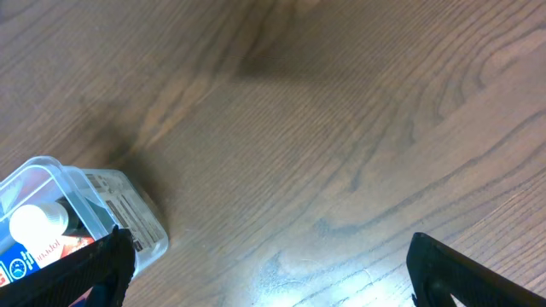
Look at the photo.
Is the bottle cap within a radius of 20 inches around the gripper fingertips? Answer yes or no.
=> yes
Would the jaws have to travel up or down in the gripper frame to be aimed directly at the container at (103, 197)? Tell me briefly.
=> It's down.
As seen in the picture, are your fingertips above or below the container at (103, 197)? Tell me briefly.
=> The fingertips appear below the container at (103, 197) in the picture.
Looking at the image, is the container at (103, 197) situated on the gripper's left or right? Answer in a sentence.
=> To center on the container, the arm must translate left.
